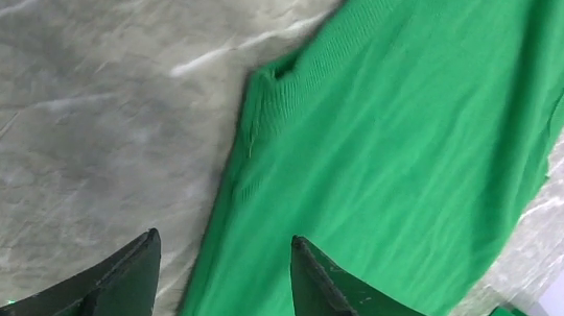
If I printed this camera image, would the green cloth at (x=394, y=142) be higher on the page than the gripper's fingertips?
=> Yes.
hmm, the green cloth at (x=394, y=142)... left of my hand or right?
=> right
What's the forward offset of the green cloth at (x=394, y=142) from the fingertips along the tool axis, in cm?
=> I'd say 9.6 cm.
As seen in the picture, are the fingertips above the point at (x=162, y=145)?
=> No.
